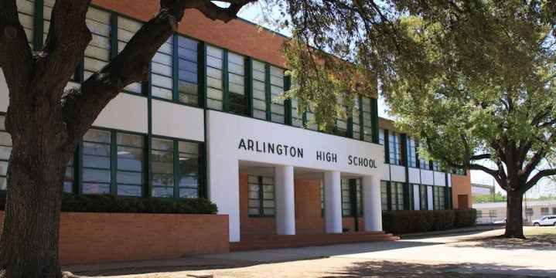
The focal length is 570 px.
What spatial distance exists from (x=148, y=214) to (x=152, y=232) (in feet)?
1.74

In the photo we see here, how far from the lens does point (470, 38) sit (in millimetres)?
11836

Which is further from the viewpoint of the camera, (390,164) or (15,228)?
(390,164)

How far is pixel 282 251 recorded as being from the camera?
18.6 metres

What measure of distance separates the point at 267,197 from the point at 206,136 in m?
7.12

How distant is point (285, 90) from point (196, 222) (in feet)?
25.8

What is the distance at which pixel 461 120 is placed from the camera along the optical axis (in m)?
22.7

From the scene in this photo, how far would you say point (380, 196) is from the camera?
1225 inches

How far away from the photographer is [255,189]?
2478 cm

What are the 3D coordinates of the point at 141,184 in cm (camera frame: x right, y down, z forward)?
(-409, 136, 1708)

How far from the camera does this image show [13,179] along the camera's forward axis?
8.41m

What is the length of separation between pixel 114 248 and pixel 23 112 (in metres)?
7.16

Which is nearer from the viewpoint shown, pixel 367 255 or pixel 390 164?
pixel 367 255

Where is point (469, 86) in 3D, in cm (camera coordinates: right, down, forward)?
(507, -139, 1509)

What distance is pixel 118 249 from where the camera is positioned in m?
14.9

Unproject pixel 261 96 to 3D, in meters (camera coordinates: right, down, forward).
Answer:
(-0.63, -1.63, 21.91)

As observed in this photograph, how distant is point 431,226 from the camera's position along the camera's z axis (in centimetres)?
3566

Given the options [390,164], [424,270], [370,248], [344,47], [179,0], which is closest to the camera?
[179,0]

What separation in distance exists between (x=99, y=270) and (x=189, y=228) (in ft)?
15.0

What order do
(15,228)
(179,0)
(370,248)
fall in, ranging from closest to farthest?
(15,228)
(179,0)
(370,248)

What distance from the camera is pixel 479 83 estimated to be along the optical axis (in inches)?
502

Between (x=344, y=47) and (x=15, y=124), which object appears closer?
(x=15, y=124)

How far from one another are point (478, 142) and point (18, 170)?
20.4m
